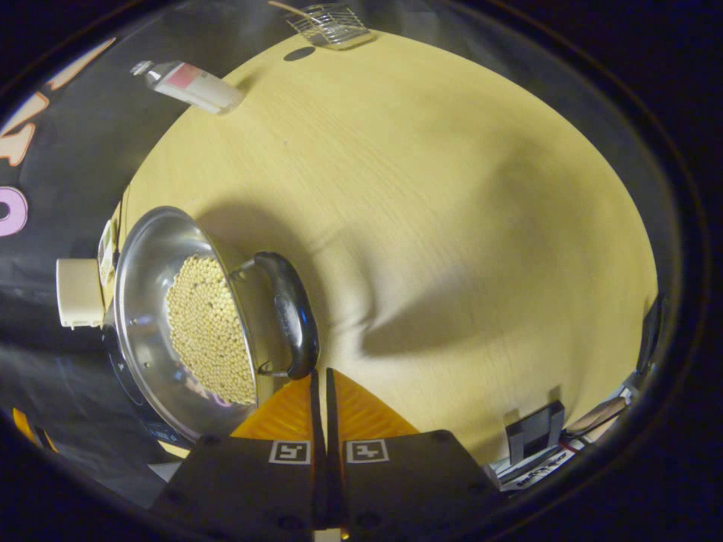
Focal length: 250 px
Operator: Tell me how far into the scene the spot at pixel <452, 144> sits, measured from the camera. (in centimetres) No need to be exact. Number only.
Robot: 17
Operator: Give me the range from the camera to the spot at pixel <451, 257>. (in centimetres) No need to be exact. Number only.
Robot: 17
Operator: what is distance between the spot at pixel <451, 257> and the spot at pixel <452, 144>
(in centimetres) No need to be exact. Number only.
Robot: 11
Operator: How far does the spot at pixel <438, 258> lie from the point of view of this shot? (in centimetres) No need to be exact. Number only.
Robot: 17
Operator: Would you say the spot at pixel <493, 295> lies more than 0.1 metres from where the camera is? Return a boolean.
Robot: true
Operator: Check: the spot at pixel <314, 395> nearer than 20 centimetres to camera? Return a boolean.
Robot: true
